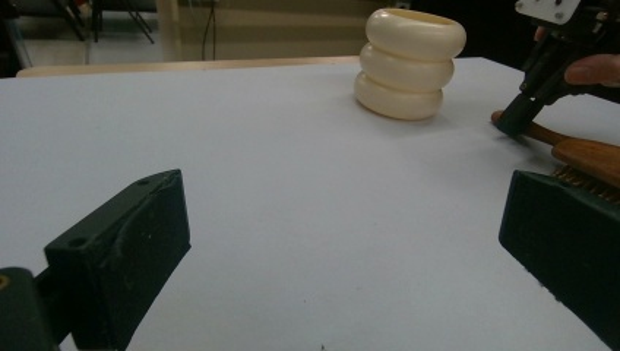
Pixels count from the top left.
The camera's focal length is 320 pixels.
Find the depth of point (x=486, y=31). Round it.
1.23 metres
How far from point (x=356, y=209) is point (x=198, y=16)? Round it.
1.49 metres
Tell me the distance from the viewpoint to point (x=198, y=16). Round it.
1.41 metres
So which is further, point (x=484, y=48) or point (x=512, y=318)?
Point (x=484, y=48)
I need to know which is nearer the camera, point (x=2, y=146) or point (x=161, y=199).
Point (x=161, y=199)
What distance separates point (x=356, y=209) from the camera? Round it.
0.22 metres
Q: distance between point (x=161, y=199) and point (x=2, y=146)? Round it.
0.24 metres
